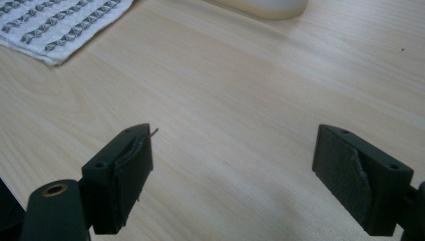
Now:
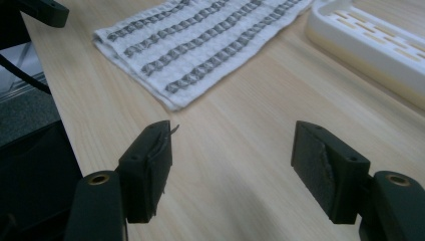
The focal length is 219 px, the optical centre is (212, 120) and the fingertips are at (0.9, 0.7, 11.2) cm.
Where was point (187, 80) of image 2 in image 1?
[66, 39]
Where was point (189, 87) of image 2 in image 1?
[67, 43]
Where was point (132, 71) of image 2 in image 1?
[13, 44]
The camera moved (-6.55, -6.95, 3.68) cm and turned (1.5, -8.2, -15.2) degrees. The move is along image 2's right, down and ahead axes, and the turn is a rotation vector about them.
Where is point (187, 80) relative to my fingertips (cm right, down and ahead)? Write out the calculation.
Match in image 1: (66, 39)
Lens distortion: small
With the camera's turn undone = (66, 39) rotated by (-1.5, 8.2, 15.2) degrees = (131, 22)
Disparity in y = 22 − 80 = -58 px
Pixels from centre = 22 − 120 = -98 px
Depth = (focal length × move down − pixels from centre × move ahead) / disparity = (219 × (-6.95) − (-98) × 3.68) / (-58) = (-1522.05 − (-360.64)) / (-58) = -1161.41 / (-58) = 20.0 cm
Right of the camera = (x − centre x) × depth / focal length = (187 − 212) × 20.0 / 219 = -2.3 cm
Down from the camera = (y − centre y) × depth / focal length = (80 − 120) × 20.0 / 219 = -3.7 cm
Offset = (right, down, depth) − fingertips = (-2.3, -3.7, 20.0) − (0.9, 0.7, 11.2) = (-3.2, -4.4, 8.8) cm
Would closing now pinch that exact spot? no
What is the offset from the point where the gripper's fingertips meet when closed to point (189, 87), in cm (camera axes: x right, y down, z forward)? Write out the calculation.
Match in image 1: (67, 43)
Lens distortion: small
With the camera's turn undone = (67, 43) rotated by (-1.5, 8.2, 15.2) degrees = (131, 26)
Disparity in y = 26 − 87 = -61 px
Pixels from centre = 26 − 120 = -94 px
Depth = (focal length × move down − pixels from centre × move ahead) / disparity = (219 × (-6.95) − (-94) × 3.68) / (-61) = (-1522.05 − (-345.92)) / (-61) = -1176.13 / (-61) = 19.3 cm
Right of the camera = (x − centre x) × depth / focal length = (189 − 212) × 19.3 / 219 = -2.0 cm
Down from the camera = (y − centre y) × depth / focal length = (87 − 120) × 19.3 / 219 = -2.9 cm
Offset = (right, down, depth) − fingertips = (-2.0, -2.9, 19.3) − (0.9, 0.7, 11.2) = (-2.9, -3.6, 8.1) cm
Would closing now pinch that exact spot? no
